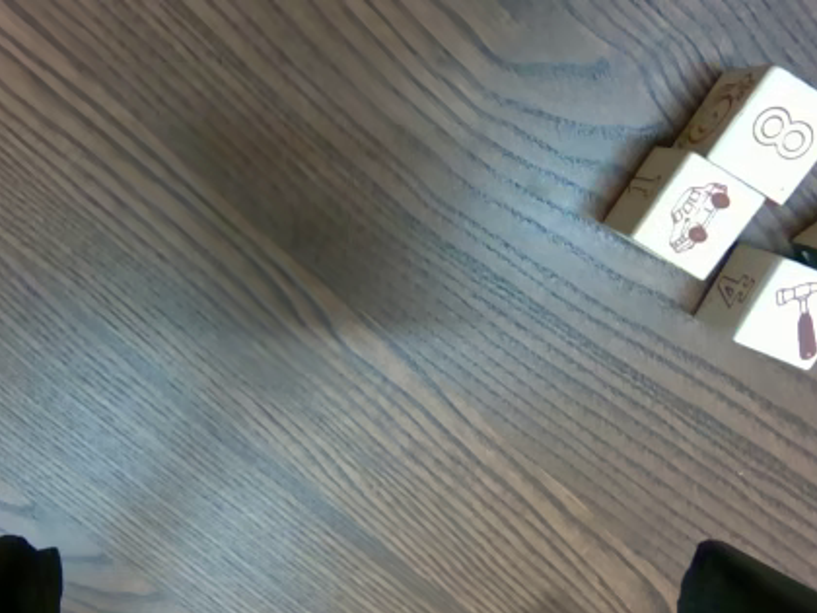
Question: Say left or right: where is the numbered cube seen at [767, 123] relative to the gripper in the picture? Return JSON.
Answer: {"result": "right"}

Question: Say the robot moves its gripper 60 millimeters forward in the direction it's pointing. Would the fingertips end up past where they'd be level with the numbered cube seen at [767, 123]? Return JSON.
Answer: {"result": false}

